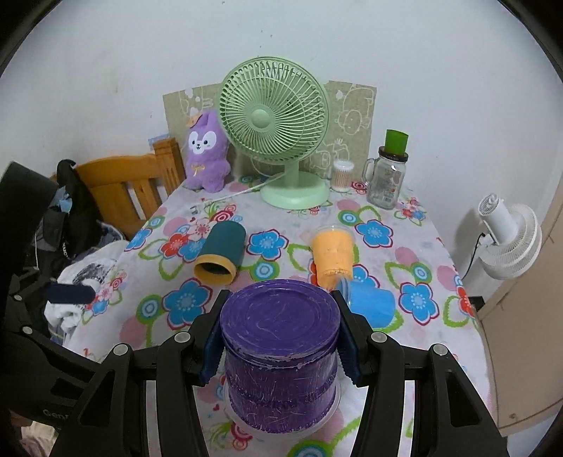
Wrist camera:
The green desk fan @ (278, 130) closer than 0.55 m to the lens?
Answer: Yes.
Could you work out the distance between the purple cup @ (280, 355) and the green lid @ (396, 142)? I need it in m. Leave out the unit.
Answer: 0.479
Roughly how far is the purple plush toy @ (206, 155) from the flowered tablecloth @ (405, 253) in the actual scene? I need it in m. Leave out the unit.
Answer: 0.516
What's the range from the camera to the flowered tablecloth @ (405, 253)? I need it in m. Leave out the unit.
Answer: 0.375
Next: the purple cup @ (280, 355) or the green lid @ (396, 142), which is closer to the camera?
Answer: purple cup
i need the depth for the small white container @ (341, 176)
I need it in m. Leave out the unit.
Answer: 0.516
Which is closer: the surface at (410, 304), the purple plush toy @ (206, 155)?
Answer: surface at (410, 304)
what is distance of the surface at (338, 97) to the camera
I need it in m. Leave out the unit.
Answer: 0.452
